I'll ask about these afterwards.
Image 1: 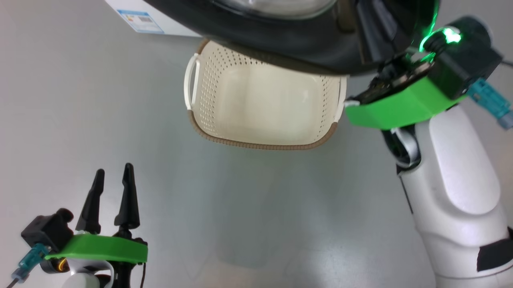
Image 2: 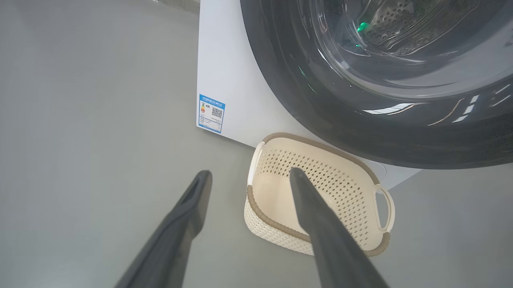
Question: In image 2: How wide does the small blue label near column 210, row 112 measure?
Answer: 6.4 centimetres

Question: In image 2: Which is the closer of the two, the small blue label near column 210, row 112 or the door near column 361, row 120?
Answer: the door

